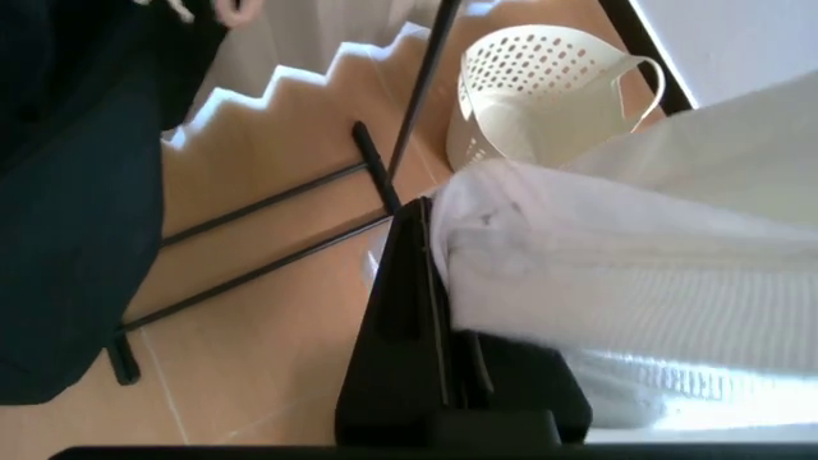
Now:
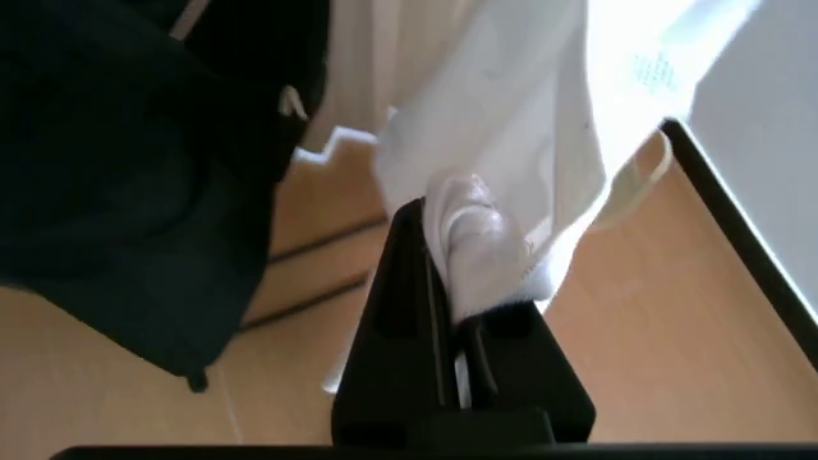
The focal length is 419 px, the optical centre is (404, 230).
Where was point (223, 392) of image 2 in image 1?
[160, 381]
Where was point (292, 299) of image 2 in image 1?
[235, 271]
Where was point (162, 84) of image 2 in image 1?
out of view
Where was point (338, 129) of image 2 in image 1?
[279, 68]
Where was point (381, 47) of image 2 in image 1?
out of view
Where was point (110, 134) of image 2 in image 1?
out of view
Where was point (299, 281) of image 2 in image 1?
[243, 250]
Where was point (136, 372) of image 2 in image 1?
hidden
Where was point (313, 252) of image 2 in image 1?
[258, 215]
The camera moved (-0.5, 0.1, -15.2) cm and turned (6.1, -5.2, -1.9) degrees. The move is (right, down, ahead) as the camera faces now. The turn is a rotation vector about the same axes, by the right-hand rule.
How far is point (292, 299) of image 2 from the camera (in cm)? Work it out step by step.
In image 1: (235, 271)
Lens distortion: small
Corrected for the turn = (235, 271) rotated by (-6.1, 5.2, 1.9) degrees = (274, 310)
Parallax in x = 274 - 292 = -18 px
Pixels from centre = 274 - 404 = -130 px
Depth = (focal length * move right - pixels from centre * move ahead) / parallax = (419 * (-0.5) - (-130) * (-15.2)) / (-18) = (-209.5 - 1976) / (-18) = -2185.5 / (-18) = 121.4 cm
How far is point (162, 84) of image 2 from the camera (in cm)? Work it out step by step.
In image 1: out of view, so can't triangulate
Depth: about 28.4 cm
